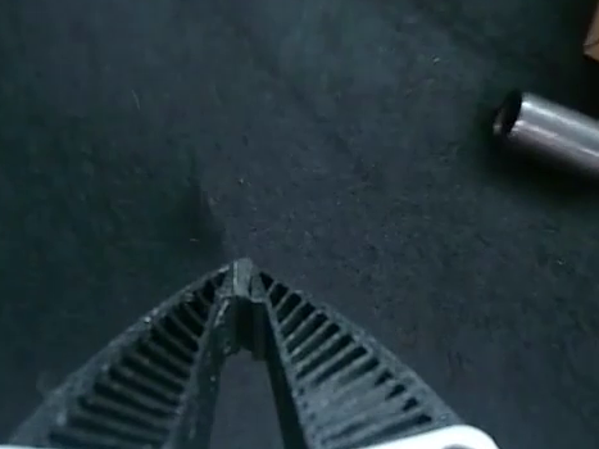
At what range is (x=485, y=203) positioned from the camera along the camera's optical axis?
6.42 inches

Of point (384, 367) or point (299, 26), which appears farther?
point (299, 26)

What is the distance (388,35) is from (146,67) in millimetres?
70

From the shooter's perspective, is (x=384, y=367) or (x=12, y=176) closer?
(x=384, y=367)

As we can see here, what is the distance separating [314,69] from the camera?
165 mm

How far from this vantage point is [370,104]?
16.5 cm

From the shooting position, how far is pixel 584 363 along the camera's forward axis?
0.158 m

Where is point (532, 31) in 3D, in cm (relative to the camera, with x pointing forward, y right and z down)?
(17.6, 7.2, -6.0)

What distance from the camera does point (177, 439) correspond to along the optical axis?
86mm

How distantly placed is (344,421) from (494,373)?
0.081 metres

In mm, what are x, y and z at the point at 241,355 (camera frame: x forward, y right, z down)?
(147, -14, 33)

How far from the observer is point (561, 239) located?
164 millimetres

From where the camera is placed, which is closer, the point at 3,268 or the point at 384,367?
the point at 384,367

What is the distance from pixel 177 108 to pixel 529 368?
0.387 feet

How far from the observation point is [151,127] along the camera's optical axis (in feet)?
0.512

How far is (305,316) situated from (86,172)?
0.248 feet

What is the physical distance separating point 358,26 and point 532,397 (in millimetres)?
114

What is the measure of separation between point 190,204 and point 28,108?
0.161 ft

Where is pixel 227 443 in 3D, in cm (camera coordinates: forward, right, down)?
(14.3, -1.7, 5.3)

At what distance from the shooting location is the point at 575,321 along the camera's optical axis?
160 mm

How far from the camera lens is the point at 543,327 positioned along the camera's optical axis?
15.8 centimetres
